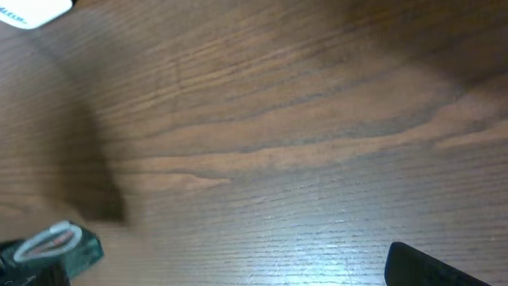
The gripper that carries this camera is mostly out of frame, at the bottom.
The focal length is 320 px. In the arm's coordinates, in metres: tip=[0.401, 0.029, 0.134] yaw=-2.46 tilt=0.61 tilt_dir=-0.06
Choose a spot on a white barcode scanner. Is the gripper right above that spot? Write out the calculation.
White barcode scanner: pixel (24, 9)
Going straight down, the gripper lands at: (311, 209)
Error right in the image ≈ -0.273 m
Error up in the image ≈ 0.183 m
Image right, in the arm's axes = (cos(yaw), sin(yaw)) = (cos(-2.46), sin(-2.46)) = (-0.777, -0.630)
Image up, in the arm's axes = (-sin(yaw), cos(yaw)) = (0.630, -0.777)
Move = error right × image right + error up × image up = -0.273 × (-0.777, -0.630) + 0.183 × (0.630, -0.777) = (0.327, 0.030) m
Goal = tip + move = (0.401, 0.029) + (0.327, 0.030) = (0.728, 0.059) m
Distance to move = √(0.327² + 0.030²) = 0.328 m
Lined up (within 0.02 m)? 0.328 ≥ 0.02, so no
